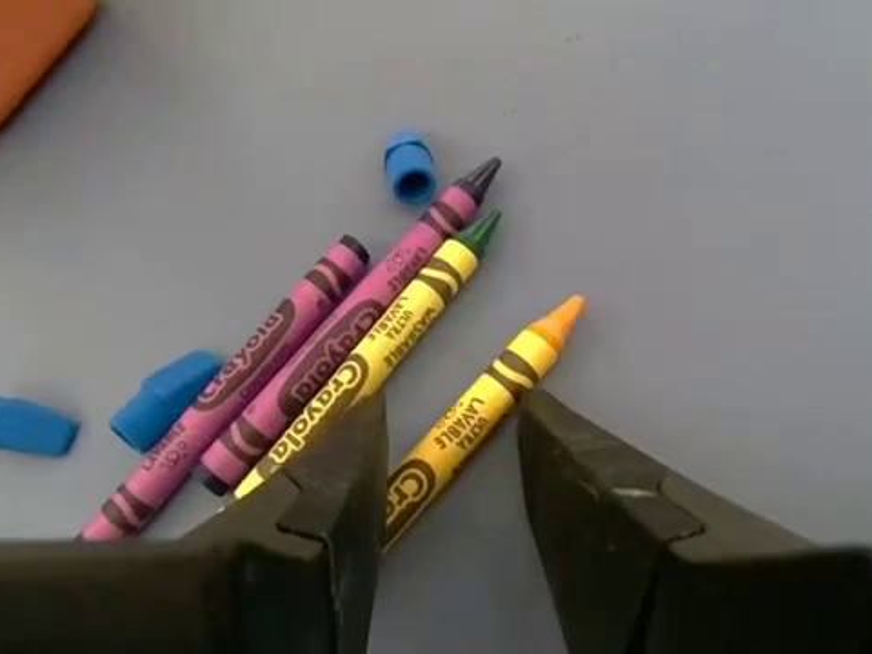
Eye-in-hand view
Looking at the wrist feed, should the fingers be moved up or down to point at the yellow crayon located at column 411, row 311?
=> Up.
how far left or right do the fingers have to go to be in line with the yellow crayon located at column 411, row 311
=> 0.4 inches left.
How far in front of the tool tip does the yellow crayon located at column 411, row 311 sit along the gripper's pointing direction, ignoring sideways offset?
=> Around 0.6 inches.
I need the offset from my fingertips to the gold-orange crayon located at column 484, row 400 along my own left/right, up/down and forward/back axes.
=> 0.2 inches right, 0.2 inches up, 0.0 inches forward.
